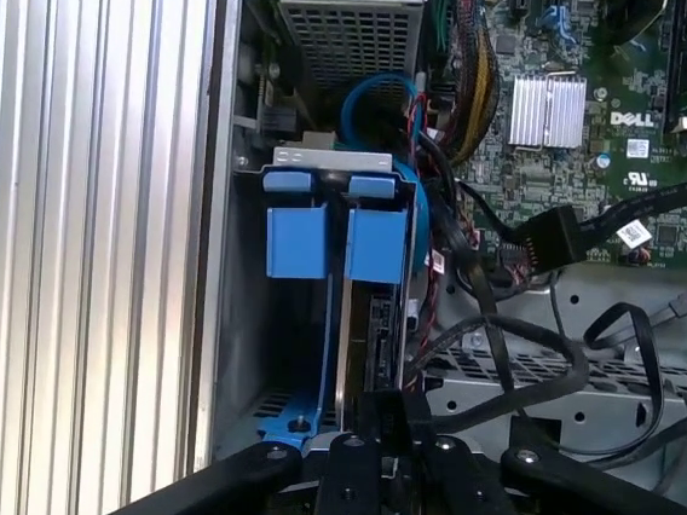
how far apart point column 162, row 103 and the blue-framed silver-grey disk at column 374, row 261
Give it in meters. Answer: 0.252 m.
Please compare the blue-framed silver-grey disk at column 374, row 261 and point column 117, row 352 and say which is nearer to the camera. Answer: The blue-framed silver-grey disk at column 374, row 261.
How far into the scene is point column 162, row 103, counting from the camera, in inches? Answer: 13.7 in.
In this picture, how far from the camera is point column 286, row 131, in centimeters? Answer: 19.3 cm.
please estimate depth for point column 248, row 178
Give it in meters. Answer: 0.182 m.
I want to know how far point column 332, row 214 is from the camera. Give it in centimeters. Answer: 18.6 cm.
